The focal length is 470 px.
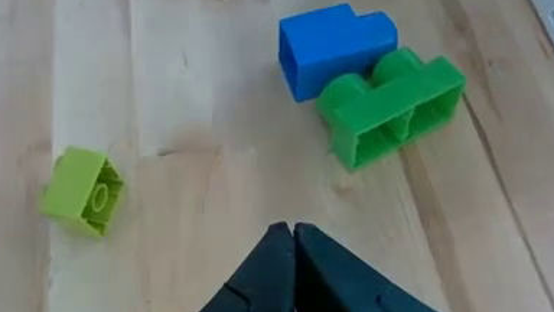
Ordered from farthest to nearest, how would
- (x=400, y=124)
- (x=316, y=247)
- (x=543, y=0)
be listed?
1. (x=543, y=0)
2. (x=400, y=124)
3. (x=316, y=247)

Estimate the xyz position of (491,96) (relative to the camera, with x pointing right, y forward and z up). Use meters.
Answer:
(0.115, 0.259, 0.032)

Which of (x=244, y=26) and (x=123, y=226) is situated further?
(x=244, y=26)

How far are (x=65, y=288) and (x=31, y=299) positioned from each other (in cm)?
1.6

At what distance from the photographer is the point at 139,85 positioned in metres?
0.263

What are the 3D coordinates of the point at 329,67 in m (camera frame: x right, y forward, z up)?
(0.026, 0.238, 0.044)

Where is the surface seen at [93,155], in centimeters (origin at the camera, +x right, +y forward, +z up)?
(-8.3, 20.8, 0.0)

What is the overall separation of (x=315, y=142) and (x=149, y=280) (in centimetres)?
10.7

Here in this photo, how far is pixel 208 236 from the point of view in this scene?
22.3 cm

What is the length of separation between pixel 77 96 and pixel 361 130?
0.159 m

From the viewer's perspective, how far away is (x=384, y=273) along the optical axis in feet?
0.705

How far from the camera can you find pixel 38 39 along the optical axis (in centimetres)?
27.8

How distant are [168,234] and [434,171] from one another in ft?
0.445

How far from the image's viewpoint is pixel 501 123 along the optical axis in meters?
0.251

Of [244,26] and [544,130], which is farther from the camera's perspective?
[244,26]

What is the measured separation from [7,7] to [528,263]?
327mm

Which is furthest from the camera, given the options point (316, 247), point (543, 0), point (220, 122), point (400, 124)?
point (543, 0)

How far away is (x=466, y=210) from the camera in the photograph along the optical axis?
22.9 cm

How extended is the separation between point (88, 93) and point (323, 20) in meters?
0.135

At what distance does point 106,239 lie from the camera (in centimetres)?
22.2

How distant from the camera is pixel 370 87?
0.231 metres

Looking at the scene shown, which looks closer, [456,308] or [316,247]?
[316,247]

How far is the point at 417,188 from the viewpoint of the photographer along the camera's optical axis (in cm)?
23.4
